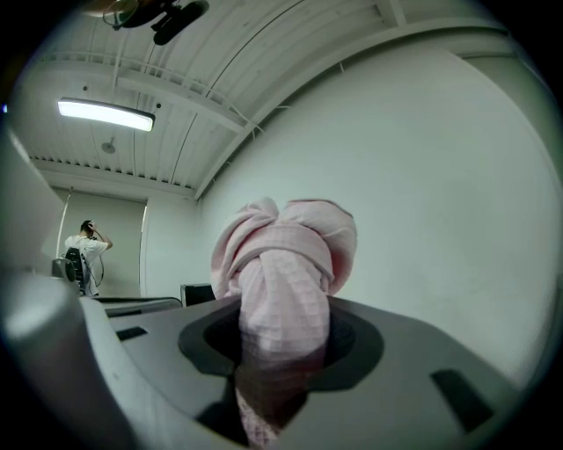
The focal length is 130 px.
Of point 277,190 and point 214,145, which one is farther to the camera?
point 214,145

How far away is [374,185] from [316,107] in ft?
2.954

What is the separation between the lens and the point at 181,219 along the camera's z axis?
2.222 meters

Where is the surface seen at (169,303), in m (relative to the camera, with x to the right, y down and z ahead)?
(-0.111, 0.078, 0.098)

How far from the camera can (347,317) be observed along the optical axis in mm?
63

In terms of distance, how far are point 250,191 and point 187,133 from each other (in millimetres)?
1272

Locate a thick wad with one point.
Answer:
(281,300)

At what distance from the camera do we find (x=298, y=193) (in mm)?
916

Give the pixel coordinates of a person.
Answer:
(86, 247)

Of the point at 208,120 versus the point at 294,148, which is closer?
the point at 294,148

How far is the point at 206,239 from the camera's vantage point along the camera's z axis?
6.693 ft

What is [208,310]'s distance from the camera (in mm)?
66

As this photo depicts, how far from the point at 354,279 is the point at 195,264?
2568 millimetres

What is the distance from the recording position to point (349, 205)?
663 millimetres

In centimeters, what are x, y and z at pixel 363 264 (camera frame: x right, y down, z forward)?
(40.4, 18.9, 57.0)

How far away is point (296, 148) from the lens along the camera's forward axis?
0.992 meters

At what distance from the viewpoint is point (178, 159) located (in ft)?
5.610

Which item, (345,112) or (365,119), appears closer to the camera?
(365,119)

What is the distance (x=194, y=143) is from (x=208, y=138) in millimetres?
238
